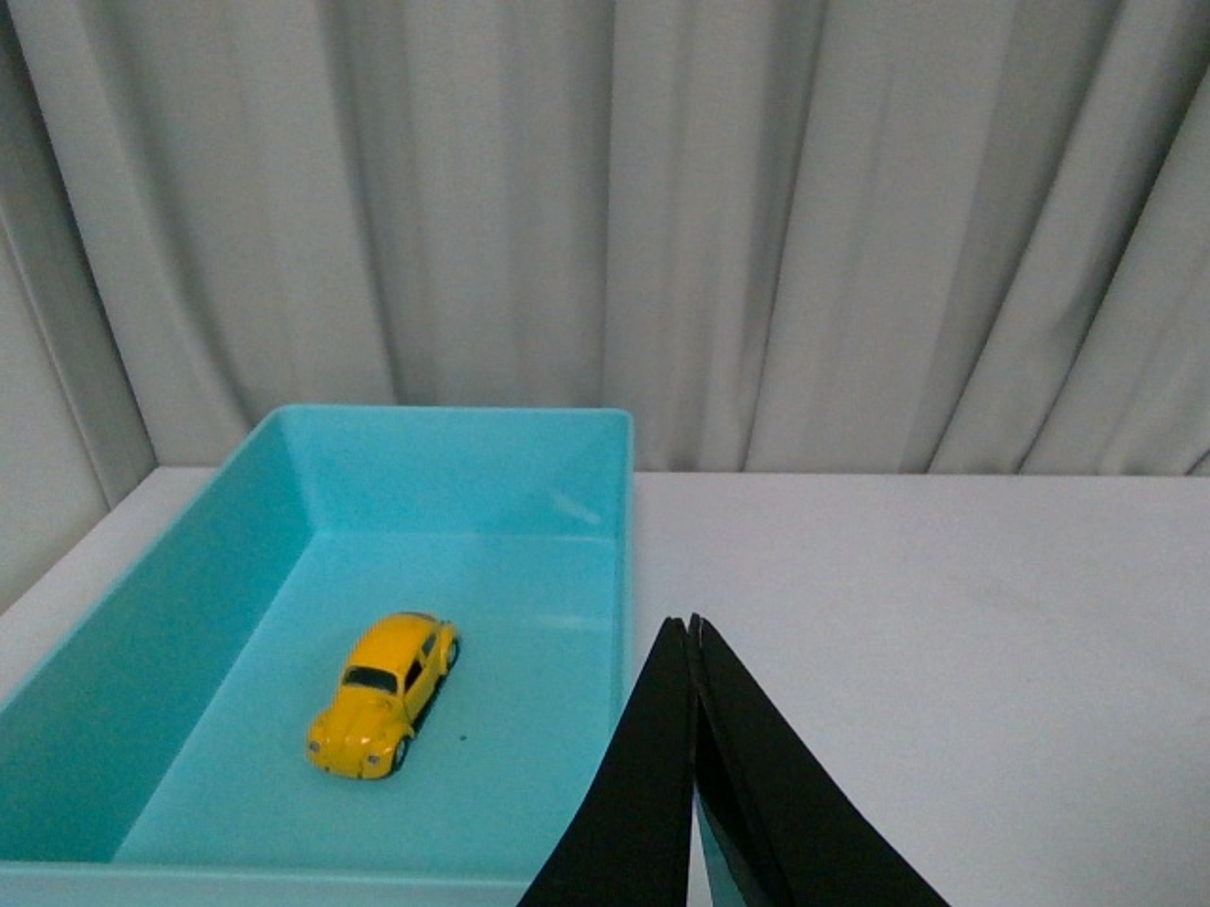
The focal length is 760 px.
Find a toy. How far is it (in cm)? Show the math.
Position in the image: (360, 737)
Opposite edges: (340, 773), (424, 615)
Span in pixels = sqrt((424 - 340)**2 + (773 - 615)**2) = 179 px
Actual span ~ 9.1 cm
Depth = focal length * actual span / span in pixels = 760 * 9.1 / 179 = 38.6 cm
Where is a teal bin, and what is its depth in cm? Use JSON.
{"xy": [161, 783], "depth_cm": 37.7}
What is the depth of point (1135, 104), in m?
0.47
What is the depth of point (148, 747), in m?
0.37
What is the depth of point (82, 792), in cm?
32.6
